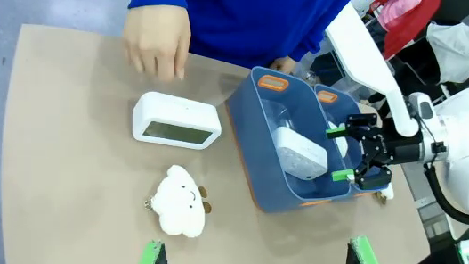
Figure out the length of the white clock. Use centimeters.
14.1cm
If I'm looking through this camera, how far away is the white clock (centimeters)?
45.2cm
